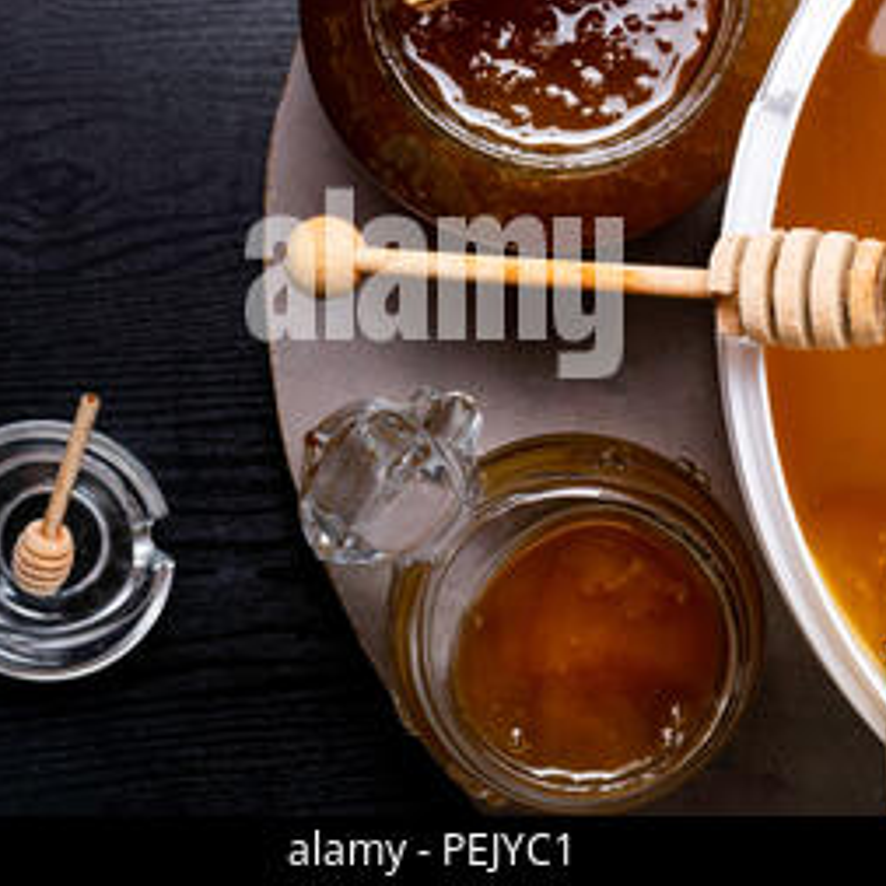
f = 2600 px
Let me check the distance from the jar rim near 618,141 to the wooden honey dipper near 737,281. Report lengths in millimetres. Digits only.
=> 84
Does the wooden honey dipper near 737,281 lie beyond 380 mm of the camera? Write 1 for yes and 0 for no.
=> 1
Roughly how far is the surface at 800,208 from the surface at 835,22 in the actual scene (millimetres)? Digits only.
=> 50
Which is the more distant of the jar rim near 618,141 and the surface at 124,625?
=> surface at 124,625
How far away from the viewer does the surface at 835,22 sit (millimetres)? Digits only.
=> 684
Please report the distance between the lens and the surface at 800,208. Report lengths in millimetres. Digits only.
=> 696
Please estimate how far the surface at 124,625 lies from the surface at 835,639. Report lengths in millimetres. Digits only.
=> 267
